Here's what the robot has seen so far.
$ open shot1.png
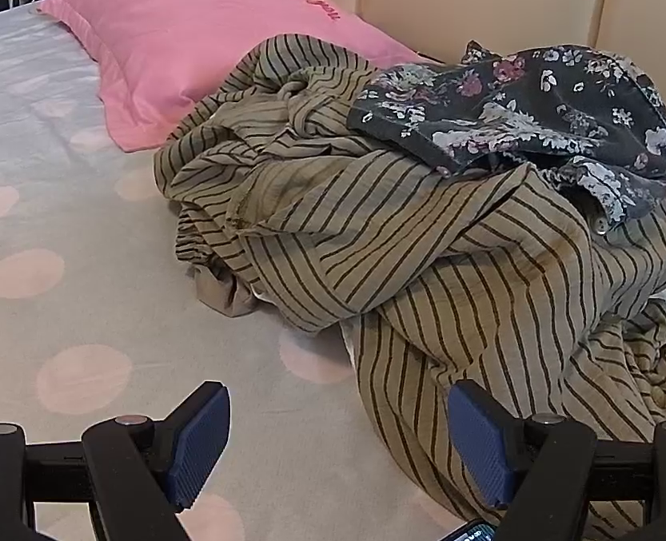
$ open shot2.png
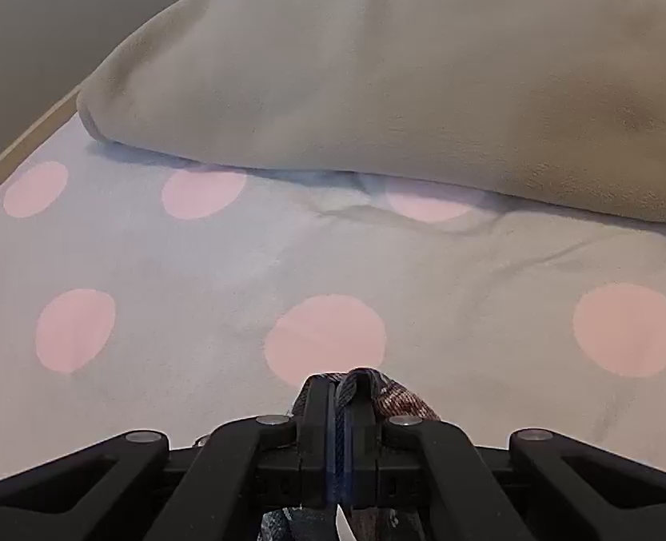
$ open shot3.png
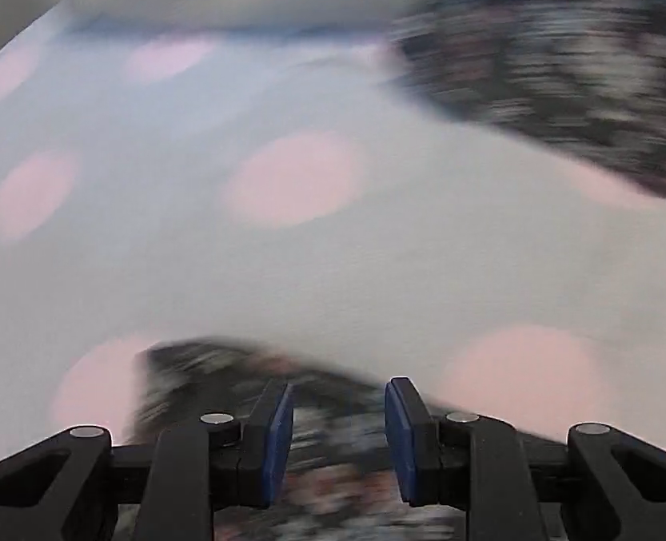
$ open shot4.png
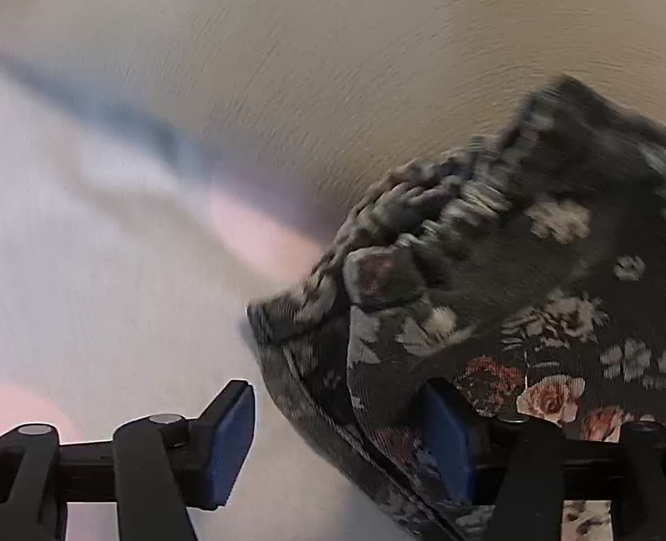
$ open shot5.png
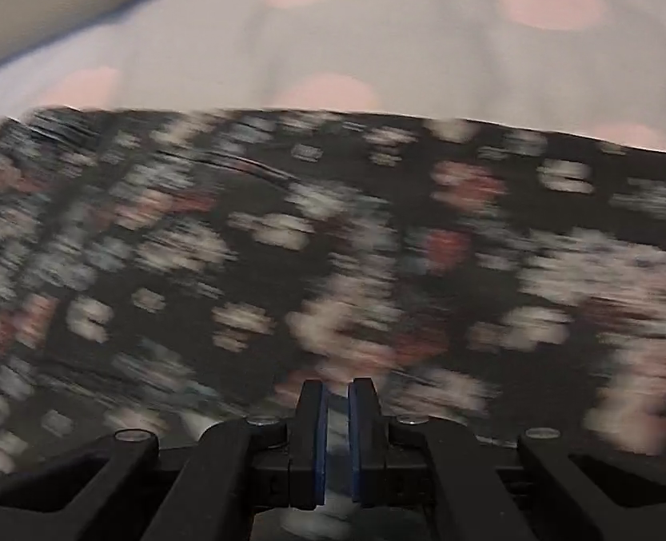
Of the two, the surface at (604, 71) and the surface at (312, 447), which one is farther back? My answer is the surface at (604, 71).
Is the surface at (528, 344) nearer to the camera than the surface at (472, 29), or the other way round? The surface at (528, 344) sits closer.
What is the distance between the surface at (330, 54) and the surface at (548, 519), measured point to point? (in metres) Roughly 0.331 m in a straight line.
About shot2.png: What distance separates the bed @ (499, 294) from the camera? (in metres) 0.361 m or so.
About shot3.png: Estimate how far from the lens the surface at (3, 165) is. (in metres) It's about 0.390 m away.
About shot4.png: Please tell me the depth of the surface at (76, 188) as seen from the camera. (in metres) Roughly 0.202 m from the viewpoint.
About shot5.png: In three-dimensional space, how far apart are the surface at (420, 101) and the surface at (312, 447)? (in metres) Just about 0.263 m.
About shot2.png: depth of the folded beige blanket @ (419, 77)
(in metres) Depth: 0.398 m.
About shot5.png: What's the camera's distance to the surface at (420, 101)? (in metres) Roughly 0.326 m.
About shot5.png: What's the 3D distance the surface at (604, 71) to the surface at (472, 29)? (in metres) It's about 0.090 m.
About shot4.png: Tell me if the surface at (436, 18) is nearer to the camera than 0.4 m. yes
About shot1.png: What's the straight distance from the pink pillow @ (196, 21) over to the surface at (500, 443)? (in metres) Somewhere around 0.799 m.
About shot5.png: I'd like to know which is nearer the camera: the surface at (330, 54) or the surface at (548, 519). The surface at (548, 519) is the nearer one.
